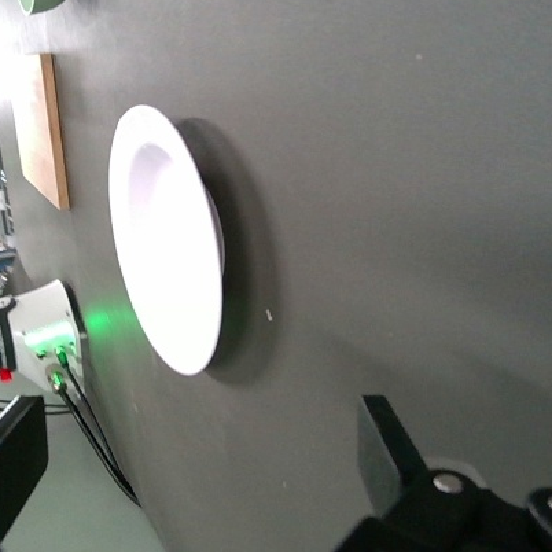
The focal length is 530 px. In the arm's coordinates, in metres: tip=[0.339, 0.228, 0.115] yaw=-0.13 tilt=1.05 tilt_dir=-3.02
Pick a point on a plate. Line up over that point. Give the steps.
Plate: at (165, 224)
Going straight down, the gripper lands at: (457, 312)
Error right in the picture ≈ -0.284 m
Error up in the picture ≈ -0.041 m (as if seen from straight overhead; perspective puts the point's pixel above the landing spot)
Picture right, in the arm's axes = (cos(yaw), sin(yaw)) = (cos(-0.13), sin(-0.13)) = (0.992, -0.130)
Picture up, in the arm's axes = (-sin(yaw), cos(yaw)) = (0.130, 0.992)
Move = error right * picture right + error up * picture up = -0.284 * (0.992, -0.130) + (-0.041) * (0.130, 0.992) = (-0.287, -0.004) m
New position = tip + move = (0.339, 0.228) + (-0.287, -0.004) = (0.052, 0.224) m
Length of the move = sqrt((-0.287)^2 + (-0.004)^2) = 0.287 m
Lined up before the move (within 0.02 m)? 0.287 >= 0.02, so no
